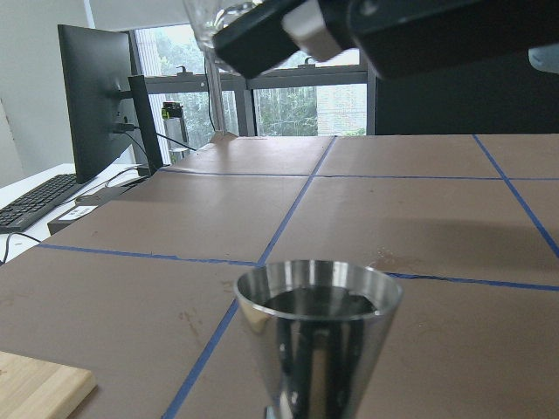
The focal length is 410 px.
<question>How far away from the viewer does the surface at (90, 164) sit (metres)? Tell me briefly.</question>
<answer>The depth at the surface at (90, 164) is 0.904 meters.</answer>
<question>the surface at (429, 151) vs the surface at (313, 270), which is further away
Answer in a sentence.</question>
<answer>Of the pair the surface at (429, 151) and the surface at (313, 270), the one farther out is the surface at (429, 151).</answer>
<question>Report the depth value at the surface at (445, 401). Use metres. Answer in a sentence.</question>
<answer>From the lens, the surface at (445, 401) is about 0.344 meters away.</answer>
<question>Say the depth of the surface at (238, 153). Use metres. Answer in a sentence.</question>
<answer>From the lens, the surface at (238, 153) is about 1.172 meters away.</answer>
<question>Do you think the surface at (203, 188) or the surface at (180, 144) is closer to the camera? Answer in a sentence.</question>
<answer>Of the two, the surface at (203, 188) and the surface at (180, 144), the one nearest the camera is the surface at (203, 188).</answer>
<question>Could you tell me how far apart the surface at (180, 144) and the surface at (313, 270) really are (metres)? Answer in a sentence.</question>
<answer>The 3D distance between the surface at (180, 144) and the surface at (313, 270) comes to 1.196 meters.</answer>
